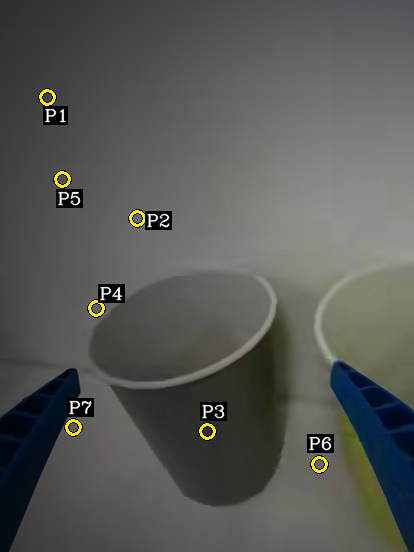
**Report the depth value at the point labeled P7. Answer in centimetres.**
That's 56.3 cm.

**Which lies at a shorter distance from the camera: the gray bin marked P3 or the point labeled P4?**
The closer one is the gray bin marked P3.

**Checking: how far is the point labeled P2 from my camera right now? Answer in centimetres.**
Close to 43.6 cm.

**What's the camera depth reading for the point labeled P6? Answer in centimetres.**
Approximately 41.3 cm.

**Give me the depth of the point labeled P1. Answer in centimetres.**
Looks like 40.0 cm.

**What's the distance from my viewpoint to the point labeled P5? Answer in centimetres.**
About 45.4 cm from the camera.

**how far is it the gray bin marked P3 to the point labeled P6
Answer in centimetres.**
Close to 18.6 cm.

